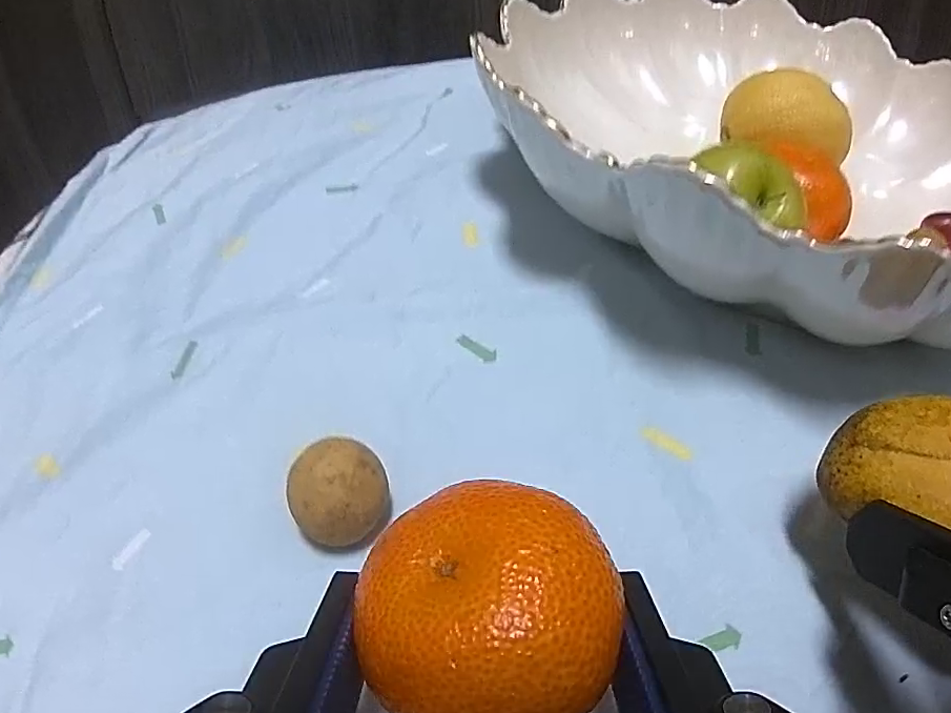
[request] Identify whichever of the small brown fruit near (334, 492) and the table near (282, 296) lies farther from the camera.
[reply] The table.
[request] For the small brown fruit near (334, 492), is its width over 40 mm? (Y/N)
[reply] N.
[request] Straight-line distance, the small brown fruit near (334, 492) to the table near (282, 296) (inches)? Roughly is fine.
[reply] About 4 in.
